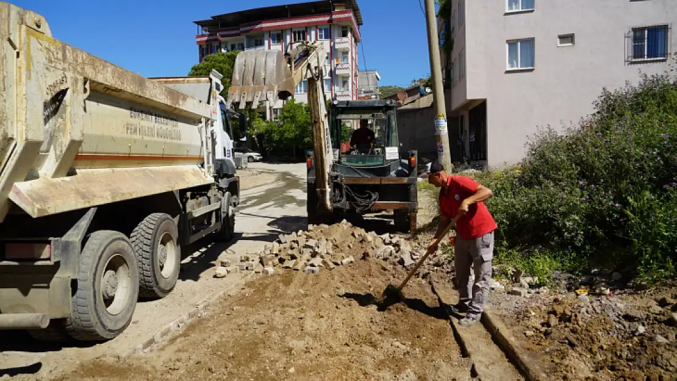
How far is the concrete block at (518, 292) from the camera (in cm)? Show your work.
Opposite edges: (508, 291), (527, 293)
Actual size ≈ 21.5 cm
Apparent size = √((527 − 508)² + (293 − 291)²) = 19 px
Focal length ≈ 480 px
Depth = focal length × actual size ÷ apparent size = 480 × 21.5 ÷ 19 = 543.2 cm
